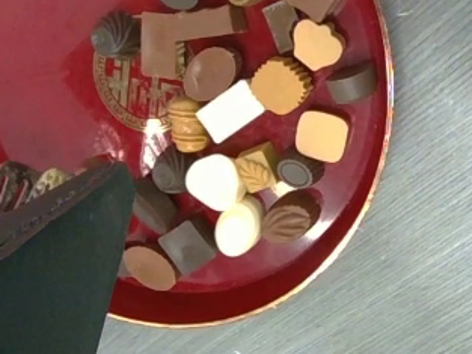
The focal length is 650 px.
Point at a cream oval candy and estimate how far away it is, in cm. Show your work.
Position in the image: (214, 186)
Opposite edges: (201, 158), (226, 208)
Apparent size = sqrt((226 - 201)^2 + (208 - 158)^2) = 56 px
True size: about 3.1 cm
Depth = focal length * true size / apparent size = 650 * 3.1 / 56 = 36.0 cm
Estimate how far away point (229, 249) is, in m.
0.380
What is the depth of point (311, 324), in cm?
39.5
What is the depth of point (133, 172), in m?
0.402
